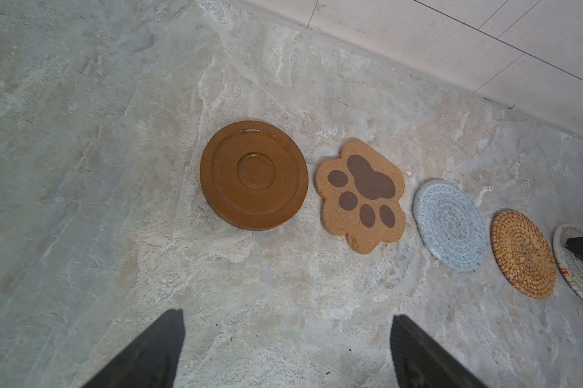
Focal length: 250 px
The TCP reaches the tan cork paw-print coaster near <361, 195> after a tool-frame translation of 80 mm to the right, 63 mm down and 184 mm forward.
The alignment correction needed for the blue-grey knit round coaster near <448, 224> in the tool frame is 196 mm to the right and 106 mm down.
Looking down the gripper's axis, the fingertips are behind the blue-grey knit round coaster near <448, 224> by 189 mm.
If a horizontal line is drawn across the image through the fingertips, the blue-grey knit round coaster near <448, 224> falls above it.
